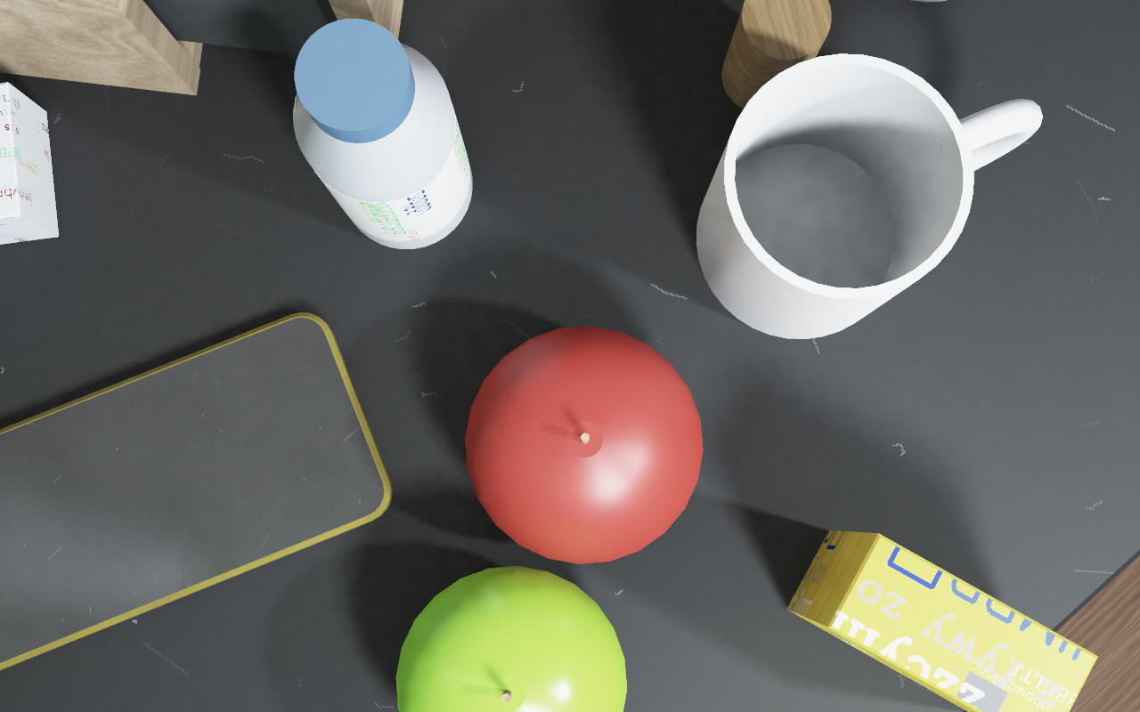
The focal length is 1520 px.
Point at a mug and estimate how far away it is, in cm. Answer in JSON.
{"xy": [842, 191], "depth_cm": 51.9}
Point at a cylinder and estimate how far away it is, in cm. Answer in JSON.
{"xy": [772, 43], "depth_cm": 46.4}
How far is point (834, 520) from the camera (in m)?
0.511
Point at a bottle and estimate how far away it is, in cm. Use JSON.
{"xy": [381, 133], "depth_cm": 40.1}
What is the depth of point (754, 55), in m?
0.471
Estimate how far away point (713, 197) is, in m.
0.457
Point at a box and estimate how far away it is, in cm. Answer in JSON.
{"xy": [938, 627], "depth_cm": 42.4}
